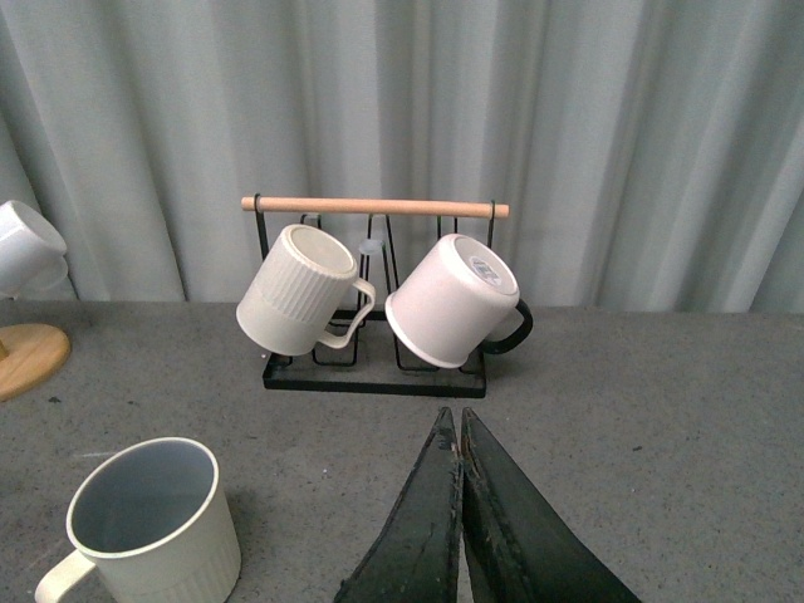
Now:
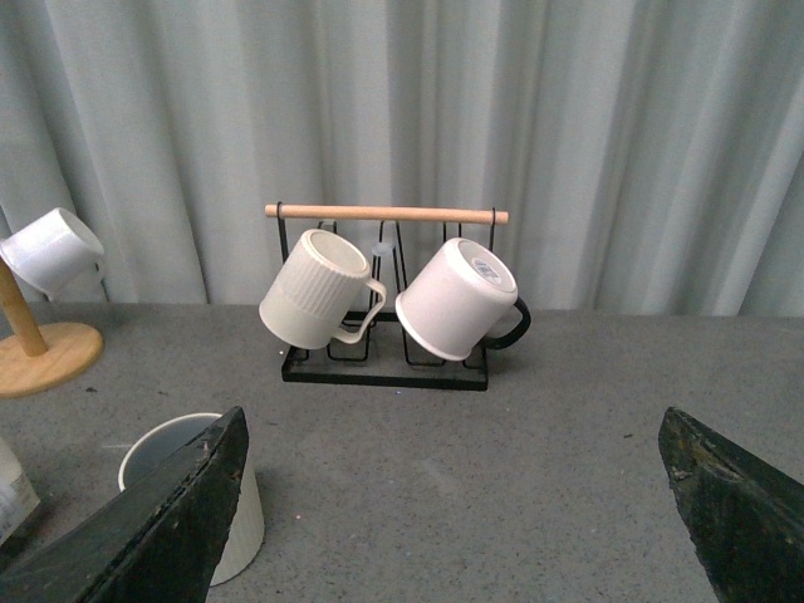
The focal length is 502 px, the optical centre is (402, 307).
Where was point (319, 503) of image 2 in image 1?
[302, 529]
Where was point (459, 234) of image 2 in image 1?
[454, 228]
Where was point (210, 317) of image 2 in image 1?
[187, 316]
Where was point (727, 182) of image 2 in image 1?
[742, 171]
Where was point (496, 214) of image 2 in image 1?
[496, 207]
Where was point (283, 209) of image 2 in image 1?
[261, 202]
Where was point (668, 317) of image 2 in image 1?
[676, 314]
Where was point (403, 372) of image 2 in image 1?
[395, 378]
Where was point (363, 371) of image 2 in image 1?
[352, 376]
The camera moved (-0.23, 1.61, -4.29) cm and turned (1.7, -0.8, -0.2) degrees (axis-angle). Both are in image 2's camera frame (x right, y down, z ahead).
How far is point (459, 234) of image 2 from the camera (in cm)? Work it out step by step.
Match in image 1: (454, 228)
Lens distortion: small
With the camera's turn undone = (454, 228) rotated by (-1.7, 0.8, 0.2) degrees = (461, 243)
Parallax in y = 243 - 234 = 9 px, too small to triangulate
Depth ≈ 54.3 cm
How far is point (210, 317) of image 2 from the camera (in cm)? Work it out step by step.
Match in image 1: (187, 316)
Lens distortion: small
With the camera's turn undone = (187, 316) rotated by (-1.7, 0.8, 0.2) degrees = (195, 330)
Parallax in x = 195 - 210 = -15 px
Pixels from centre = 195 - 402 = -207 px
Depth = (focal length × move right - pixels from centre × move ahead) / parallax = (502 × (-0.23) - (-207) × (-4.29)) / (-15) = (-115.46 - 888.03) / (-15) = -1003.49 / (-15) = 66.9 cm
